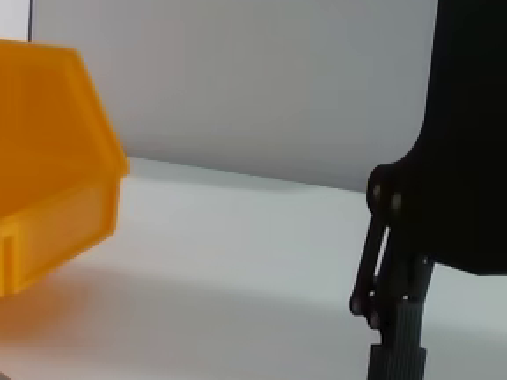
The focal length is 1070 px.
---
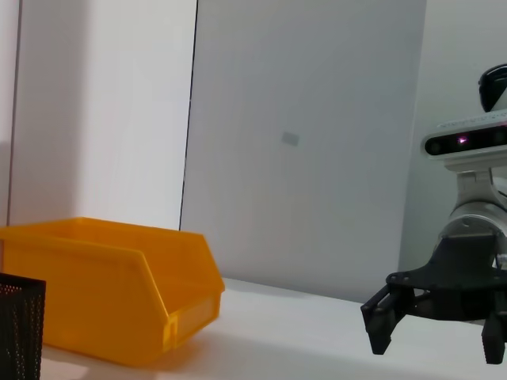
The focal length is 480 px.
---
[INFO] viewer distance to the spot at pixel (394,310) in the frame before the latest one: 35.6 cm
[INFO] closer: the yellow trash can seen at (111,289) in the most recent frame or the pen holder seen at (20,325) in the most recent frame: the pen holder
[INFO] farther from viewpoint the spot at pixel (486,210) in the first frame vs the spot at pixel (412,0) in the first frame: the spot at pixel (412,0) in the first frame
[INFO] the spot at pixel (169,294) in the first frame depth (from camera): 55.9 cm
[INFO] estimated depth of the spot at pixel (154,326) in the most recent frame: 45.8 cm
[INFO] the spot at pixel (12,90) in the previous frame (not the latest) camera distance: 56.2 cm
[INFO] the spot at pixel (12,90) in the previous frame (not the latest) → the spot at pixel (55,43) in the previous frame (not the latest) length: 32.2 cm
